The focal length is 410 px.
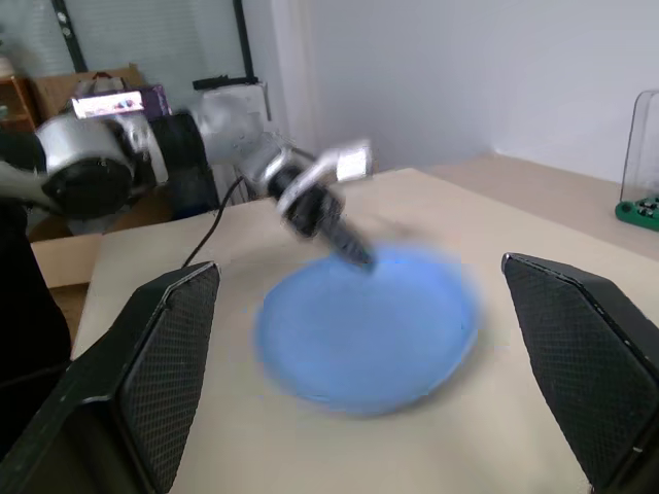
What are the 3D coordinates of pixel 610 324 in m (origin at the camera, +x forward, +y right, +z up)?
(0.065, 0.046, -0.013)

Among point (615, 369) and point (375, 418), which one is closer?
point (615, 369)

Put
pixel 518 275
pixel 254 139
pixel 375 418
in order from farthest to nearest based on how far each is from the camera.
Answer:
pixel 254 139 → pixel 375 418 → pixel 518 275

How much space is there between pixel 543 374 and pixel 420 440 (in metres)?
0.209

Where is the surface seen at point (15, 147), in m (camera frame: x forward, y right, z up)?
(0.323, -0.249, 0.080)

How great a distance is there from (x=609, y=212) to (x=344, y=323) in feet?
1.368

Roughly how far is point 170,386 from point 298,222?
35.2cm

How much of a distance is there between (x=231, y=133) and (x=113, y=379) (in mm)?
380

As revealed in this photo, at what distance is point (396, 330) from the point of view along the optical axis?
1.171 feet

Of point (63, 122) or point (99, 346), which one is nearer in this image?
point (99, 346)

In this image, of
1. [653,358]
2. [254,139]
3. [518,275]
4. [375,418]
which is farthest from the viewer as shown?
[254,139]

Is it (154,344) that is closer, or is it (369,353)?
(154,344)

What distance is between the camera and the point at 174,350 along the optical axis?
2.83 inches

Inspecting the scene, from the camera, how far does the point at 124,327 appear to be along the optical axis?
66 millimetres

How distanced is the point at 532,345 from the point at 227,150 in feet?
1.235

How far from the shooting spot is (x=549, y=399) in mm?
83

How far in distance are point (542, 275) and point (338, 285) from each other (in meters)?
0.341

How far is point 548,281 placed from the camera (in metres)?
0.082

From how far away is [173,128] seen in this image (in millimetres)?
385

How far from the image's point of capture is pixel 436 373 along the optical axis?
0.967ft

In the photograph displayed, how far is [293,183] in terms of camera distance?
1.359 ft

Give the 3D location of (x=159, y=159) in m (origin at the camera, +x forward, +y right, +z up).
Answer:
(0.380, -0.155, 0.083)

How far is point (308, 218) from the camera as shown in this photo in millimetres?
414
